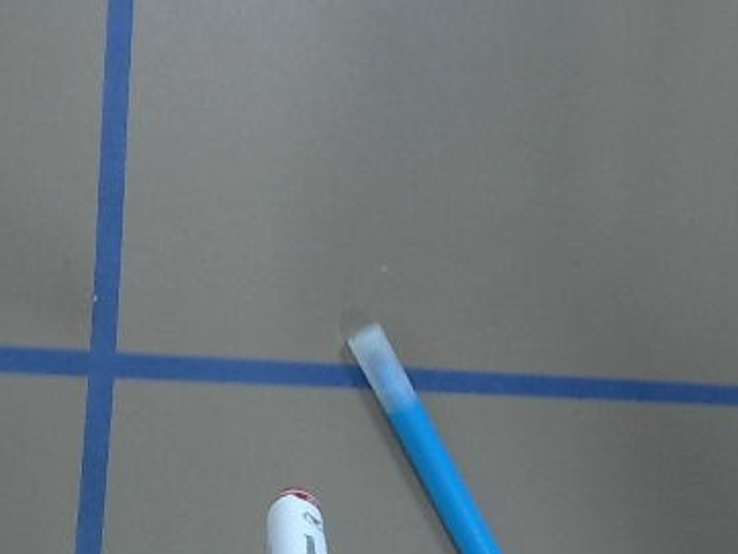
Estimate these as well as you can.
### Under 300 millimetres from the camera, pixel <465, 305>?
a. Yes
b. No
b.

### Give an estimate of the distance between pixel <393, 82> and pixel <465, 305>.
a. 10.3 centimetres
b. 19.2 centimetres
a.

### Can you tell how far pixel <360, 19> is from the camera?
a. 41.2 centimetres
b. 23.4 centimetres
a.

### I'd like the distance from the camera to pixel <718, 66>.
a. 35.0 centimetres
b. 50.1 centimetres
b.

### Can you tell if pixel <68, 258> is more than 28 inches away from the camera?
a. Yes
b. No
b.

